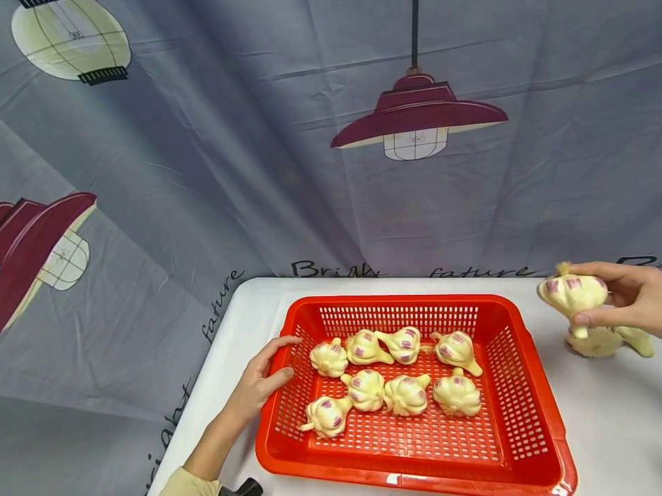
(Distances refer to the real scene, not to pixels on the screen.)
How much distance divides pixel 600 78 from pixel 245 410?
23.35 inches

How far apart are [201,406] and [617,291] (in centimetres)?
62.1

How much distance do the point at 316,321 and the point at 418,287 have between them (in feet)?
0.695

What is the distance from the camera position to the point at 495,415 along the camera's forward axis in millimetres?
462

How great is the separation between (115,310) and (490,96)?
53.5cm

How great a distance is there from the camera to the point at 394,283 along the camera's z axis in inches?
25.56

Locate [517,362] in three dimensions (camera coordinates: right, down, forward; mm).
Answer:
(251, 171, 442)

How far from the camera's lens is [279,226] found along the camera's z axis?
57.9 centimetres

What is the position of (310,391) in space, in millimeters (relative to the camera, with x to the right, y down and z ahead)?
(-32, 255, 522)

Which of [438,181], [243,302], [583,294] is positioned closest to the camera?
[583,294]

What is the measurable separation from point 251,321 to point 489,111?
1.860 feet

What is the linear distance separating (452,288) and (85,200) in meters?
0.600

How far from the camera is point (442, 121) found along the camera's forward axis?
0.384 m

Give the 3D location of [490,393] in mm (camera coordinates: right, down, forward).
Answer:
(235, 237, 482)

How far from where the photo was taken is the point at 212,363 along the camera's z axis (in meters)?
0.612

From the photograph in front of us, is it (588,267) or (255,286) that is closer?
(588,267)

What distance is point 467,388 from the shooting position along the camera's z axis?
0.446 metres

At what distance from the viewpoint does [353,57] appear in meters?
0.336

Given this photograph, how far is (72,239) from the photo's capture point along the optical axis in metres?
0.382

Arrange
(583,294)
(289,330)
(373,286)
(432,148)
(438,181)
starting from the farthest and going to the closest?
(373,286) → (289,330) → (438,181) → (432,148) → (583,294)

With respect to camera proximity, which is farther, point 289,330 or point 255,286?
point 255,286

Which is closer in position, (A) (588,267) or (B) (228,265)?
(A) (588,267)

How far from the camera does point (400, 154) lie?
0.424 m
